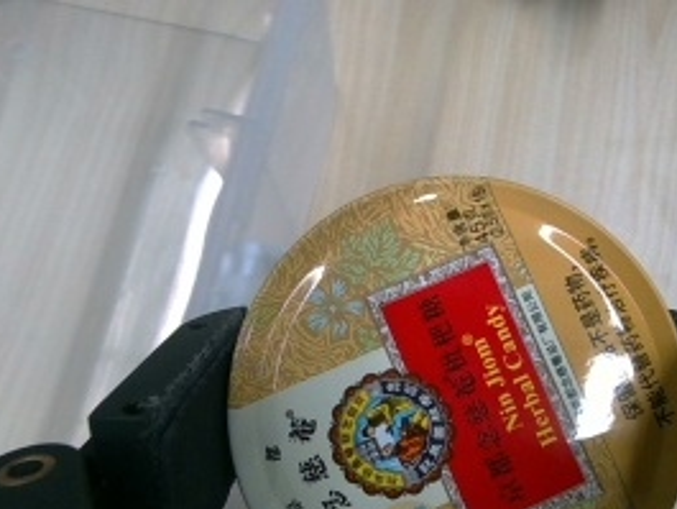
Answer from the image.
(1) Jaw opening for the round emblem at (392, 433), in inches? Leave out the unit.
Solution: 0.7
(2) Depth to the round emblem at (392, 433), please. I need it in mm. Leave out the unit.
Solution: 78
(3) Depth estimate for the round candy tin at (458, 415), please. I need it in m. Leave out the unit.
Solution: 0.078
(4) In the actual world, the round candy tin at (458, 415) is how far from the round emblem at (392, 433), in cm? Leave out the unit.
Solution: 1.0
